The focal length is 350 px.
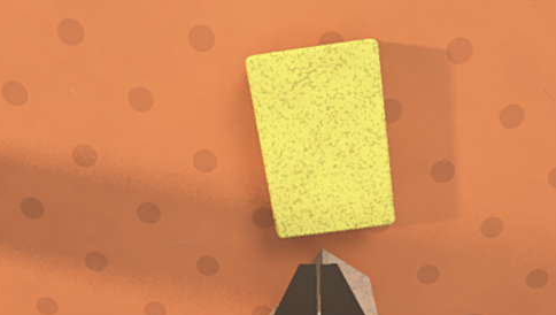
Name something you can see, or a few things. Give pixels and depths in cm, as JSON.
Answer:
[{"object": "sponge", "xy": [323, 137], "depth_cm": 20.3}]

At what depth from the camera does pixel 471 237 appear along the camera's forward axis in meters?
0.243

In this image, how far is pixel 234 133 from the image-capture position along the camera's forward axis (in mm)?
236

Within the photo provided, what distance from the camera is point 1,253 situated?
0.286 m

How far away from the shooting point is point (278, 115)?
201 mm

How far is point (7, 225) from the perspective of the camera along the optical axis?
27.7 cm

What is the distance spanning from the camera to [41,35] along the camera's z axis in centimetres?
22.7

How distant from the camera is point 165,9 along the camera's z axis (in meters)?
0.213

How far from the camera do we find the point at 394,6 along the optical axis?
19.7 centimetres
